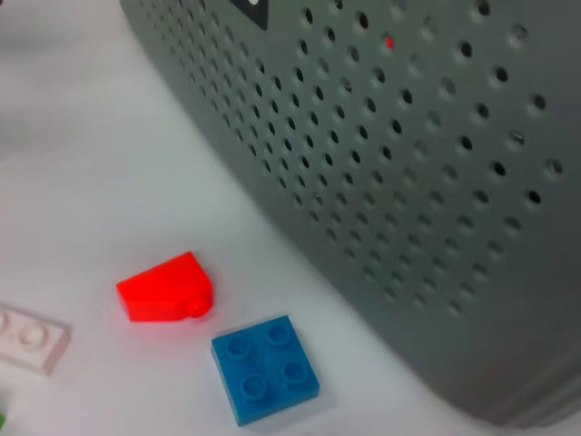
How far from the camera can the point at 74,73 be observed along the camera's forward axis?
294 mm

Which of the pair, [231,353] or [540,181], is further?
[231,353]

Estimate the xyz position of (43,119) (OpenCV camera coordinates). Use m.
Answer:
(-0.124, -0.050, 0.271)

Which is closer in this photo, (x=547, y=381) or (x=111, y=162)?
(x=547, y=381)

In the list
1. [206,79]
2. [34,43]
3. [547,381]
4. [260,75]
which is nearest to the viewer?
[547,381]

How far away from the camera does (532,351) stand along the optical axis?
5.93 inches

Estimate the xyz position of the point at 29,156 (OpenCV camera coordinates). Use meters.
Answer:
(-0.123, -0.030, 0.256)

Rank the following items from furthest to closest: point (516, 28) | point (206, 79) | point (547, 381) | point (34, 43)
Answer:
point (34, 43)
point (206, 79)
point (547, 381)
point (516, 28)

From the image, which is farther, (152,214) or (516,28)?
(152,214)

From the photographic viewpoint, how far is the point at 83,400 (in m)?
0.19

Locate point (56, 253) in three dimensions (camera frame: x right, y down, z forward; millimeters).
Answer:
(-98, 13, 226)

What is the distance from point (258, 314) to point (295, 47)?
0.11 metres

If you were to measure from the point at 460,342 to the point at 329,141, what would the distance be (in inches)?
2.93

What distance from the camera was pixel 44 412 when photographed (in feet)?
0.62

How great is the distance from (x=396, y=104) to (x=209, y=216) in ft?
0.41

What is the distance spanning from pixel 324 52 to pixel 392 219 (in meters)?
0.05

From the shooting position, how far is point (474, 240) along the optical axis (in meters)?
0.14

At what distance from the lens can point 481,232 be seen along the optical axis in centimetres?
14.0

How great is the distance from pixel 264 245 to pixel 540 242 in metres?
0.13

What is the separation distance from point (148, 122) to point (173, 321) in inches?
4.44

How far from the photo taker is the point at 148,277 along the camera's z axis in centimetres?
20.9

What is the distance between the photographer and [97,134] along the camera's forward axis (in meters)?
0.27

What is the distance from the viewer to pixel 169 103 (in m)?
0.29
